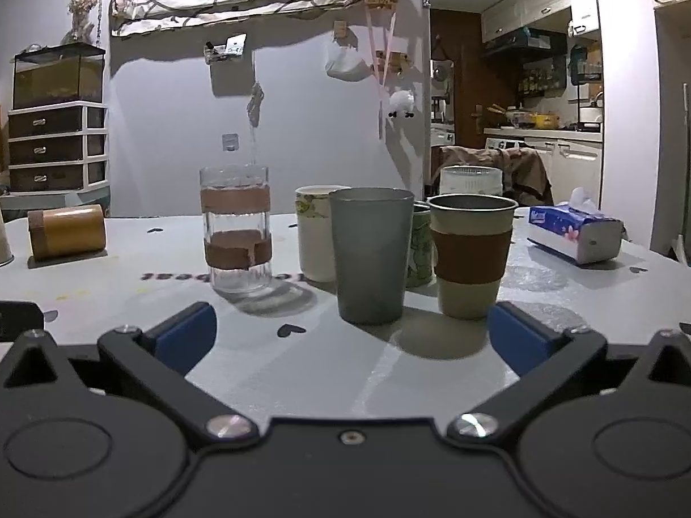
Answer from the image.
Nearer to camera: the blue tissue box, or the grey metal cup at pixel column 370, row 220? -> The grey metal cup.
Set the gripper width for the grey metal cup at pixel column 370, row 220: how wide is it, in mm? -> 65 mm.
Give me the range from the camera to the white cup at pixel column 313, row 207. Use mm. -> 451 mm.
Please tell me how long the grey metal cup at pixel column 370, row 220 is. Use mm. -> 129 mm.
